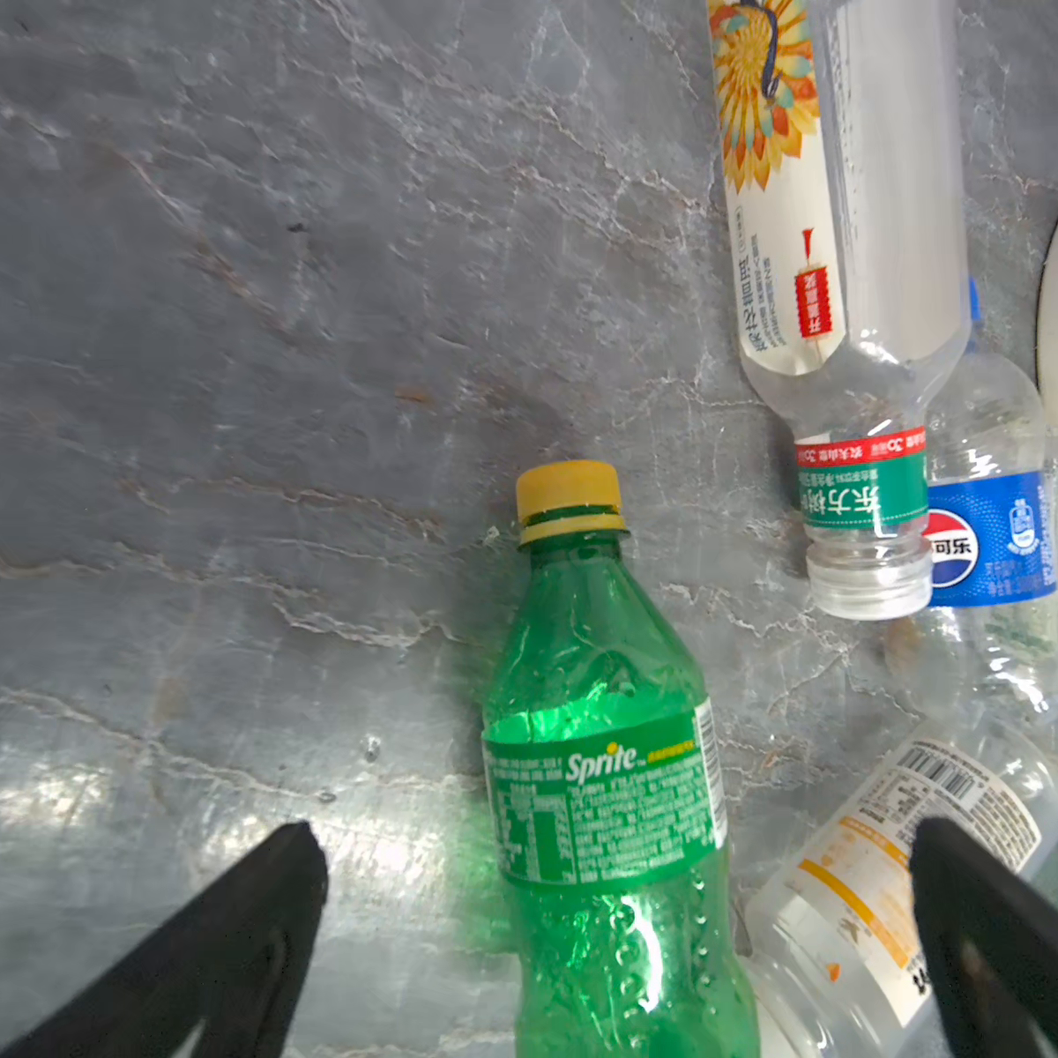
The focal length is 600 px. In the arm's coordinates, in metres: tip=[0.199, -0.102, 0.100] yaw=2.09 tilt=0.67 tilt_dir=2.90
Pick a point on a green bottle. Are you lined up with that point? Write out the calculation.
Green bottle: at (601, 733)
Going straight down, the gripper lands at: (479, 744)
Error right in the picture ~ 0.022 m
Error up in the picture ~ 0.006 m
Picture right, in the arm's axes = (cos(yaw), sin(yaw)) = (cos(2.09), sin(2.09)) = (-0.496, 0.868)
Picture up, in the arm's axes = (-sin(yaw), cos(yaw)) = (-0.868, -0.496)
Move = error right * picture right + error up * picture up = 0.022 * (-0.496, 0.868) + 0.006 * (-0.868, -0.496) = (-0.016, 0.016) m
Target = tip + move = (0.199, -0.102) + (-0.016, 0.016) = (0.183, -0.086) m
Distance to move = sqrt((-0.016)**2 + 0.016**2) = 0.023 m
Lined up (within 0.02 m)? 0.023 >= 0.02, so no
